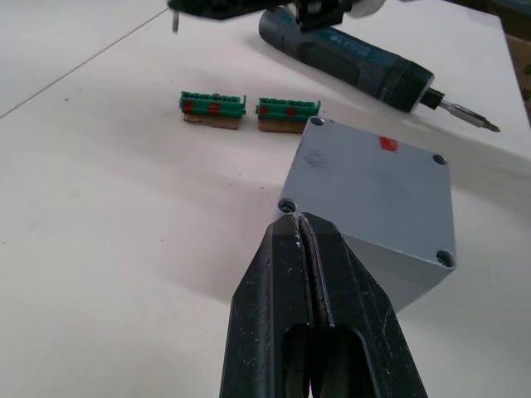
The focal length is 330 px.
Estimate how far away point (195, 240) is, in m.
0.188
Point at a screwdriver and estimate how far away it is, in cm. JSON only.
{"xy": [348, 58], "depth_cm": 29.4}
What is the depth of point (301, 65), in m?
0.328
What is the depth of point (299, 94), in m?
0.295
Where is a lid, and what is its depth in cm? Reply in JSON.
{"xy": [375, 178], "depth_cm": 14.7}
